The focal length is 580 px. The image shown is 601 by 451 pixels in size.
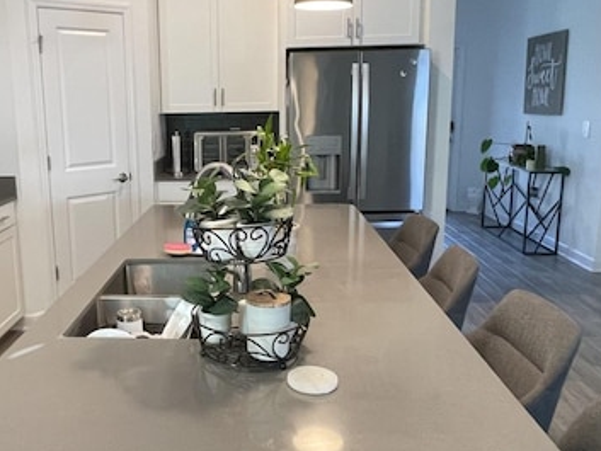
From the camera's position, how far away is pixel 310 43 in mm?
3901

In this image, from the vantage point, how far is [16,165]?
3350 millimetres

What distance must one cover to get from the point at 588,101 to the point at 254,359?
4.72 meters

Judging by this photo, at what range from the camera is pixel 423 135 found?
3865 mm

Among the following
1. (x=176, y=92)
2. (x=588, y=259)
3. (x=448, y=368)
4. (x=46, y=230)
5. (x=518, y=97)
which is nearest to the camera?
(x=448, y=368)

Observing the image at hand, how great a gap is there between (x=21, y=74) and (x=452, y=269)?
270 centimetres

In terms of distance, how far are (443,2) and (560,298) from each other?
224 cm

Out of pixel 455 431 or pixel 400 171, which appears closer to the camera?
pixel 455 431

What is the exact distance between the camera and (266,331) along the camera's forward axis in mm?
1193

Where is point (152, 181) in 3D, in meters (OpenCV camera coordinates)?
(-1.06, -0.32, 3.99)

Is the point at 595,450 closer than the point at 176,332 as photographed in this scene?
Yes

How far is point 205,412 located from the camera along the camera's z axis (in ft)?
3.51

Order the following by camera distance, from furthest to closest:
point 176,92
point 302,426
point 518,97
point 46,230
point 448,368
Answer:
point 518,97 → point 176,92 → point 46,230 → point 448,368 → point 302,426

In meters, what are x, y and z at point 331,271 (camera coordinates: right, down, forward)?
(0.09, 0.15, 1.99)

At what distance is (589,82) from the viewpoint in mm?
5035

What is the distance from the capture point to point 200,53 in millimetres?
4120

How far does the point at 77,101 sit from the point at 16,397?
9.42 feet

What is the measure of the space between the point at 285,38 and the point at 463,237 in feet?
10.7

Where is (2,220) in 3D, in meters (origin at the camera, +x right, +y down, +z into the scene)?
(-1.75, -0.03, 3.19)

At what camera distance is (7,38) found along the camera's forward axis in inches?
126

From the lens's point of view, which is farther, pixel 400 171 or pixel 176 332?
pixel 400 171

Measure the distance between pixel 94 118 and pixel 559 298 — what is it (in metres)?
3.49

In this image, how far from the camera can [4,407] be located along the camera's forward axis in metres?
1.05
